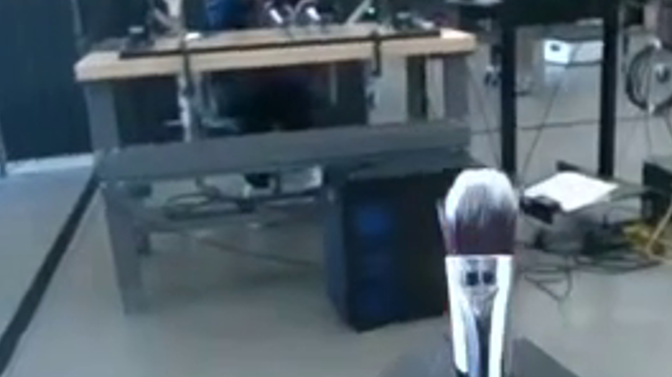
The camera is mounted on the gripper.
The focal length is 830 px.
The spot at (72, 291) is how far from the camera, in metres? 2.96 metres
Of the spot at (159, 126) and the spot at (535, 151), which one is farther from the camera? the spot at (535, 151)
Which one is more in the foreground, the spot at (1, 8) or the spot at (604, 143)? the spot at (604, 143)
